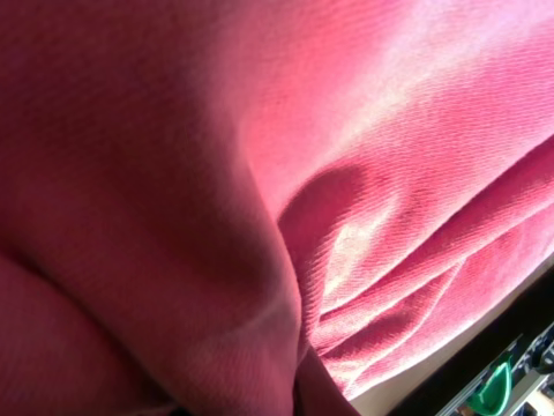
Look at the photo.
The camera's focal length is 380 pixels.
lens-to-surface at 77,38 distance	4 cm
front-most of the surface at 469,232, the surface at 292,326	the surface at 292,326
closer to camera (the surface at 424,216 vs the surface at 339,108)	the surface at 339,108
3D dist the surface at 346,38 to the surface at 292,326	6 cm
